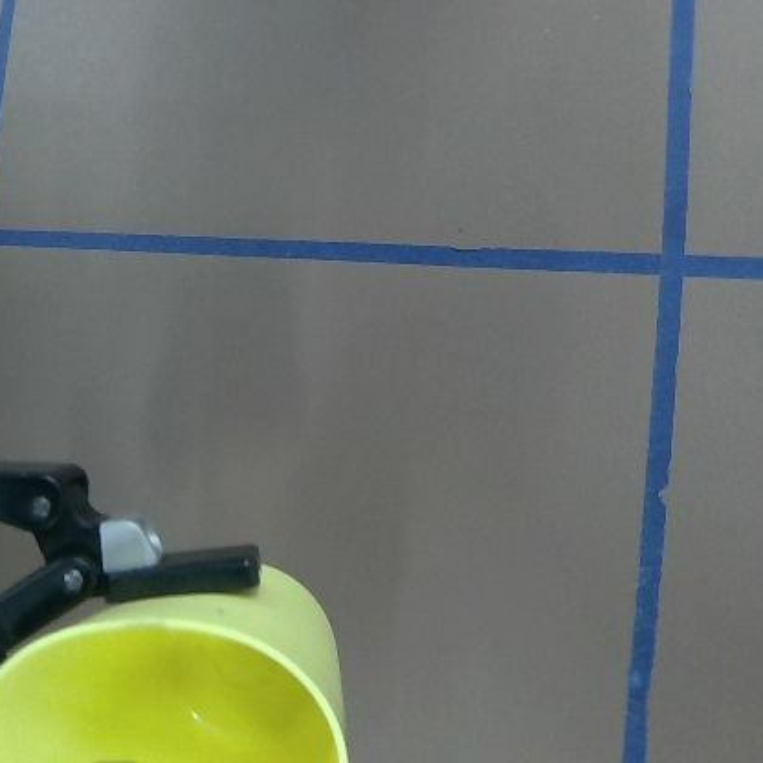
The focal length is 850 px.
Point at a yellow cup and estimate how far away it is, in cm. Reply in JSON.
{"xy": [184, 679], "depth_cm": 22.7}
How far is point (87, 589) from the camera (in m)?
0.23
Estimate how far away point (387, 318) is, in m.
0.42
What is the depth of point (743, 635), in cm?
35.7
